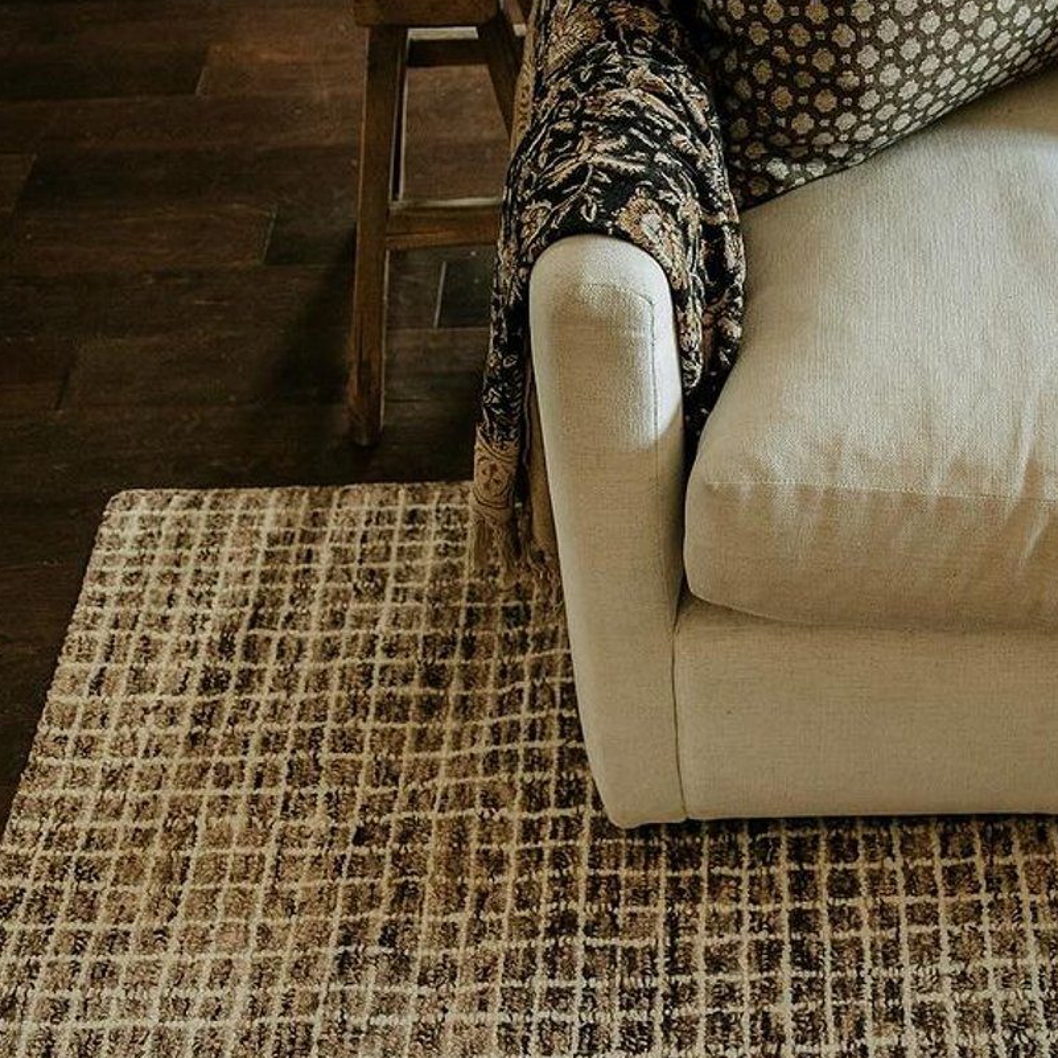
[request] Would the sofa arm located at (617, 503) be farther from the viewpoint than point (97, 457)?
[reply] no
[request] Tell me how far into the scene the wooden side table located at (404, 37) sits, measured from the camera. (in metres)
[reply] 2.65 m
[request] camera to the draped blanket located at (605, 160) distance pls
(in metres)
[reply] 2.15 m
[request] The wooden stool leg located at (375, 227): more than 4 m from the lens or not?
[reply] no
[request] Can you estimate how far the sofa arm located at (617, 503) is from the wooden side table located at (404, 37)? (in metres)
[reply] 0.72 m
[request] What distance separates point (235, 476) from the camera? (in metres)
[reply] 2.79 m
